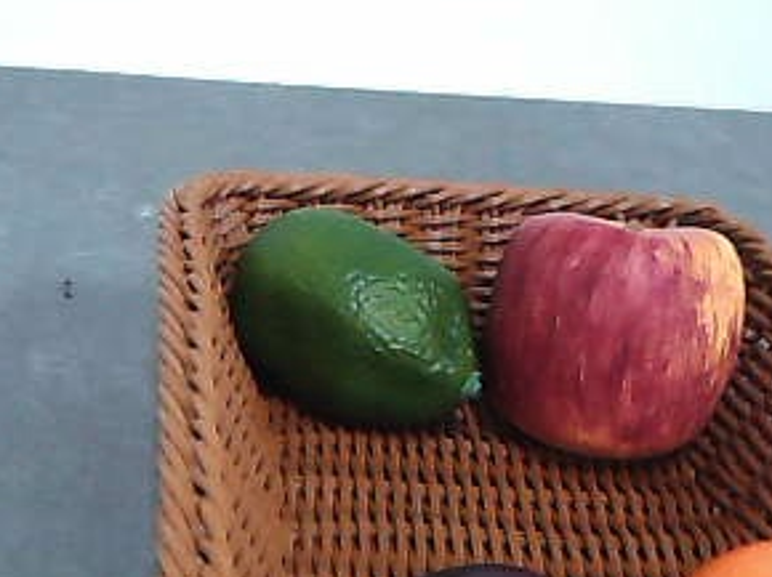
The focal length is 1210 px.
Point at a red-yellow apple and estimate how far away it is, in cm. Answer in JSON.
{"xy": [613, 331], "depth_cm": 32.9}
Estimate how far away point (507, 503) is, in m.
0.347
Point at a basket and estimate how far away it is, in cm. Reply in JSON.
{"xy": [294, 517], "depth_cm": 33.6}
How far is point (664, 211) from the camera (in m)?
0.407
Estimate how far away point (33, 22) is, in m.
0.684
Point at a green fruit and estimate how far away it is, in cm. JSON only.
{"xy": [352, 323], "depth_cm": 34.8}
